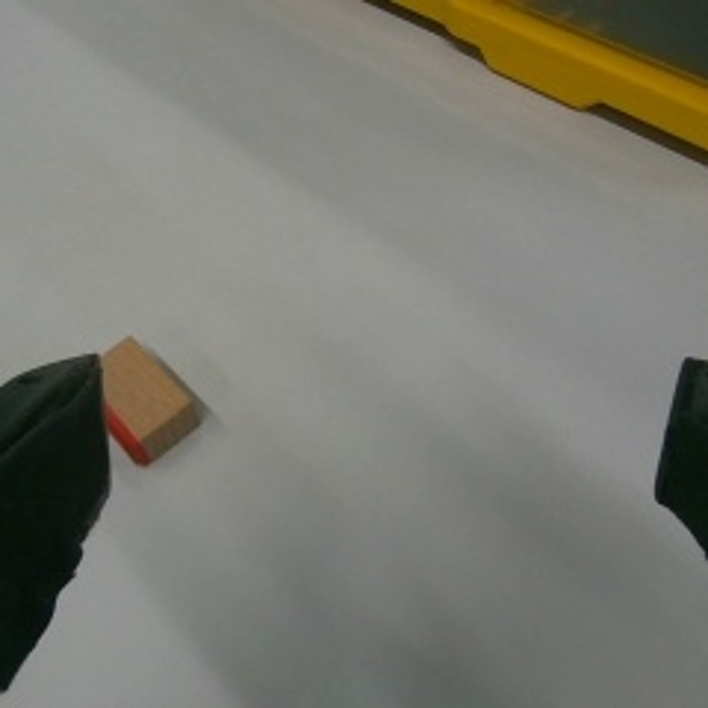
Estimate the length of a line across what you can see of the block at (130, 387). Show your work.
Real size ≈ 3.8 cm
Edges: (102, 354), (176, 442)
Size in the image = √((176 - 102)² + (442 - 354)²) = 115 px
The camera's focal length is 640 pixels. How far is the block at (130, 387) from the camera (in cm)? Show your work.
Depth = focal length × real size / size in the image = 640 × 3.8 / 115 = 21.1 cm
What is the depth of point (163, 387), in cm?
19.9
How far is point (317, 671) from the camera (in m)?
0.17
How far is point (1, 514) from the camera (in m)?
0.07
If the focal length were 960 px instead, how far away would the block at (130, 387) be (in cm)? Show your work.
Depth = focal length × real size / size in the image = 960 × 3.8 / 115 = 31.7 cm
